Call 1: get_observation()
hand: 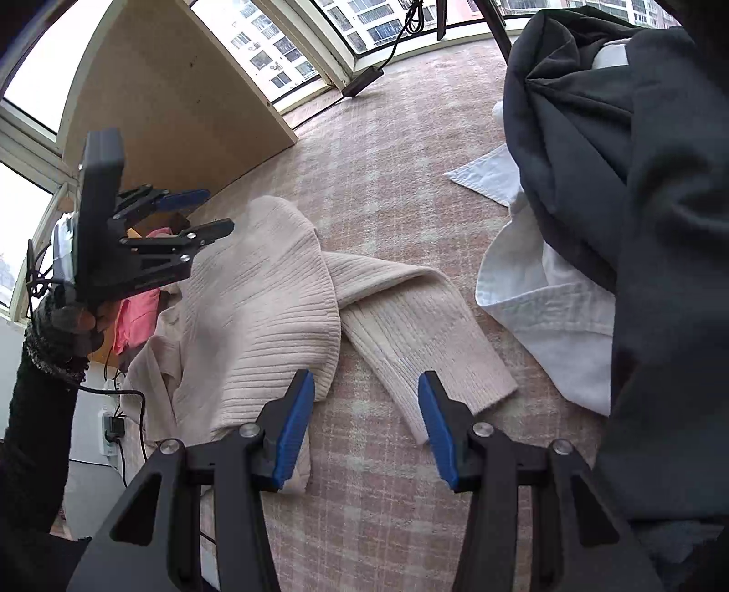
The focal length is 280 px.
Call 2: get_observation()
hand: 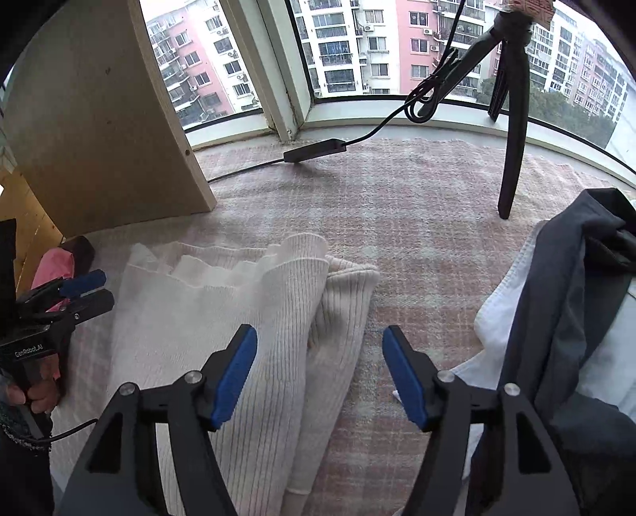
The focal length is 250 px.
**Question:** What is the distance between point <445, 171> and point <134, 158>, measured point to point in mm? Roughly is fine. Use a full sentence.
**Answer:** The segment joining point <445, 171> and point <134, 158> has a length of 346 millimetres.

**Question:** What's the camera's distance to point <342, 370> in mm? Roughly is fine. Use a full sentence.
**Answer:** From the viewpoint of this photo, point <342, 370> is 161 millimetres away.

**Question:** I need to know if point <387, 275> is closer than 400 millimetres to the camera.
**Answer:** yes

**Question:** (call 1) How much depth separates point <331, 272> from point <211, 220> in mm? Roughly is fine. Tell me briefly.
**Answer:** The range offset of point <211, 220> beyond point <331, 272> is 185 millimetres.

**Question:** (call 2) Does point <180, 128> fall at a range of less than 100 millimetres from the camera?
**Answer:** no

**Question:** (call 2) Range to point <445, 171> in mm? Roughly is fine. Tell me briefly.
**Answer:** The depth at point <445, 171> is 225 millimetres.

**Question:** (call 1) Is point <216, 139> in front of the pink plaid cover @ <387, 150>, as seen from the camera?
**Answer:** no

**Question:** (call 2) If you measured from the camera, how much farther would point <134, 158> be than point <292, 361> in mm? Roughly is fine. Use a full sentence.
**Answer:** The depth of point <134, 158> exceeds that of point <292, 361> by 57 millimetres.

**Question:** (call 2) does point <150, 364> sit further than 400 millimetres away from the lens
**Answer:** no

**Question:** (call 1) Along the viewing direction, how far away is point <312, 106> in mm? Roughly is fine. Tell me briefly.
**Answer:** The distance from the camera to point <312, 106> is 368 millimetres.

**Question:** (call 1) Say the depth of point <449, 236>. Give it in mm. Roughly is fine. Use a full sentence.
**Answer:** Seen from the camera, point <449, 236> lies at a depth of 178 millimetres.

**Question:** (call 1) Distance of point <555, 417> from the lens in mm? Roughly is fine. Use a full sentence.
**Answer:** The estimated depth of point <555, 417> from the camera is 112 millimetres.

